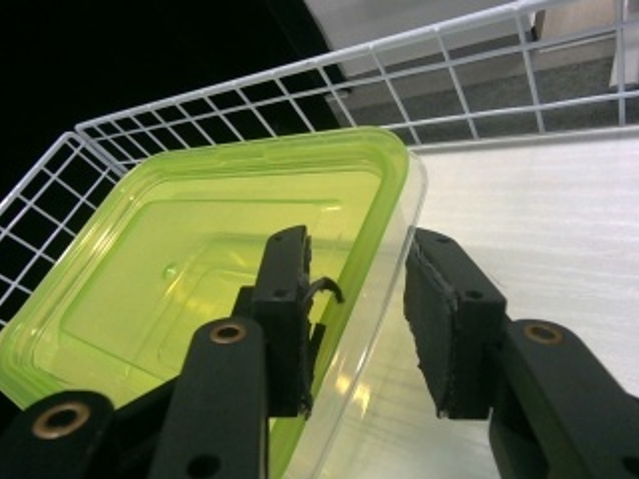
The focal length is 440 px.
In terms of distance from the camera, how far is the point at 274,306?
2.87 inches

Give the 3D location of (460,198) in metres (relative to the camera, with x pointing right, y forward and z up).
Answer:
(0.052, 0.161, 0.015)

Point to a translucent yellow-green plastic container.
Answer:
(198,270)

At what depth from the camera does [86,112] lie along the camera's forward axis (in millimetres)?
1110

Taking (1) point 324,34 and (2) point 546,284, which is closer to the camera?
(2) point 546,284

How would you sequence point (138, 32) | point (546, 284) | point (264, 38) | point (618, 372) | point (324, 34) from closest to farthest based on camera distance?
point (618, 372) < point (546, 284) < point (138, 32) < point (264, 38) < point (324, 34)

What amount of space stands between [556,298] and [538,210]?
3.3 centimetres

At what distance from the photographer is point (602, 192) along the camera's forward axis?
0.134 m

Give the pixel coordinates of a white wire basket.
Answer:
(198,110)

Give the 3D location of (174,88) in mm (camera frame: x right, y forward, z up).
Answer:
(-426, 1274, 443)

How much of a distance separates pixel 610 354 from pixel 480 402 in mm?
56

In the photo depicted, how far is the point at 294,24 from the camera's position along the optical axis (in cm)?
141.2

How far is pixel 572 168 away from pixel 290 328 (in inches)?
4.73

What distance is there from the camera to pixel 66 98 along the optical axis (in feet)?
3.500

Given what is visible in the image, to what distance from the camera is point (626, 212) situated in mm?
126

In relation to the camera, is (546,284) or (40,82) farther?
(40,82)

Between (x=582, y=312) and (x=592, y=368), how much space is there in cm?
6.5

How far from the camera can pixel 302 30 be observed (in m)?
1.507

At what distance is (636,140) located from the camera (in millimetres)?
138
